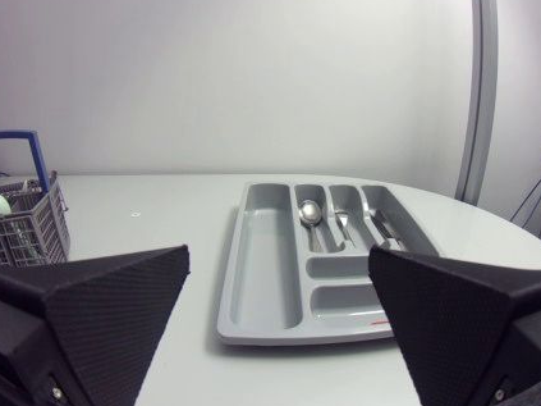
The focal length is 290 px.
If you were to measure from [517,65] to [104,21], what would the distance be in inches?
54.35

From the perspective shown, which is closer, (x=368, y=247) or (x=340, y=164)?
(x=368, y=247)

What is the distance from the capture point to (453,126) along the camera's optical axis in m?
0.791

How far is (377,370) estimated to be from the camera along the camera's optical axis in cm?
23.6

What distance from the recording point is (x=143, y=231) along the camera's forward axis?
1.604 ft

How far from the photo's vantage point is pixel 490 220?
0.510 m

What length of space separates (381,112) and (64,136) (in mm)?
981

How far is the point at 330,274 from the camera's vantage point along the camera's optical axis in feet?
1.167

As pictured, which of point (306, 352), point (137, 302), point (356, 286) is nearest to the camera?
point (137, 302)

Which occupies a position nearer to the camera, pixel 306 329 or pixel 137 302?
pixel 137 302

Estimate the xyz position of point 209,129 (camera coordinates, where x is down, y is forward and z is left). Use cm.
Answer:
(-19.7, 76.6, 16.9)

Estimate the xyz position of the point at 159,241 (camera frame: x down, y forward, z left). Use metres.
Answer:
(0.066, 0.461, 0.186)

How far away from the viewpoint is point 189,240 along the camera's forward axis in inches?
18.43

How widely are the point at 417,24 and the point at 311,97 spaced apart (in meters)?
0.412

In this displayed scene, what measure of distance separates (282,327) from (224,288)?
0.247 feet

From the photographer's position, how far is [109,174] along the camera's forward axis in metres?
0.796

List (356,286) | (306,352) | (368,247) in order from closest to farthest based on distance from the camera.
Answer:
(306,352), (356,286), (368,247)

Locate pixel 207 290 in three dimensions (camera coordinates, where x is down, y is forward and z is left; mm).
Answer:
(112, 357, 80)

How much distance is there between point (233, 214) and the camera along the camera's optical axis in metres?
0.563

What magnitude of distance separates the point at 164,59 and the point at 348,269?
69.0 cm

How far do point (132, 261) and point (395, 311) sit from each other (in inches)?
3.38

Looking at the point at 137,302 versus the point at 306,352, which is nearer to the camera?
the point at 137,302

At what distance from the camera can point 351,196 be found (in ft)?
1.798
